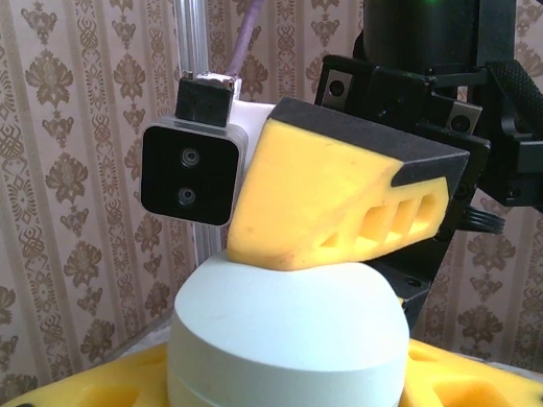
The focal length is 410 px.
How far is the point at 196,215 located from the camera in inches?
7.05

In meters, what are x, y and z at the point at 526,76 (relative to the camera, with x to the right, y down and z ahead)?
(0.121, -0.060, 0.189)

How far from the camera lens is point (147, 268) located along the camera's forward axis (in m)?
0.752

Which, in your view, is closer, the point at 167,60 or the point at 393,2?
the point at 393,2

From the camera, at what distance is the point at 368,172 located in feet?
0.272

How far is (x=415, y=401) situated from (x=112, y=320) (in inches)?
27.93

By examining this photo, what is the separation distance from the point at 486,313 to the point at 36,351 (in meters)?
0.692

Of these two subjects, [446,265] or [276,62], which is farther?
[276,62]

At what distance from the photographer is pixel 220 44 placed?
0.754m

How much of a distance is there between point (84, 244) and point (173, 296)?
10.12 inches

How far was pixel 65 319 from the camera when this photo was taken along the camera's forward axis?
606 mm

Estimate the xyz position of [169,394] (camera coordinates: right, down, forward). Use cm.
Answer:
(-1.7, 3.3, 6.9)

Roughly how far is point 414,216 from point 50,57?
23.08 inches

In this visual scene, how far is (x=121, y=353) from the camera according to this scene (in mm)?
675

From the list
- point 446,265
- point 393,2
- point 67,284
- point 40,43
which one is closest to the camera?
point 393,2

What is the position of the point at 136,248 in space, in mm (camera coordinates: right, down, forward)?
(-239, 81, 722)

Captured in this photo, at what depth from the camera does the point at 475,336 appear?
0.679m

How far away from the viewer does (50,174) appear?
562 millimetres

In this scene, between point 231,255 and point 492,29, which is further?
point 492,29

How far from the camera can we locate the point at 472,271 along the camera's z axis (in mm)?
653

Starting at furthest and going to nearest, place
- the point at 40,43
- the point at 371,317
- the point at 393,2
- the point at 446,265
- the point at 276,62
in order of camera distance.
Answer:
the point at 276,62
the point at 446,265
the point at 40,43
the point at 393,2
the point at 371,317

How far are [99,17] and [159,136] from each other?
0.544 meters

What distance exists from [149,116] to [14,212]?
0.915ft
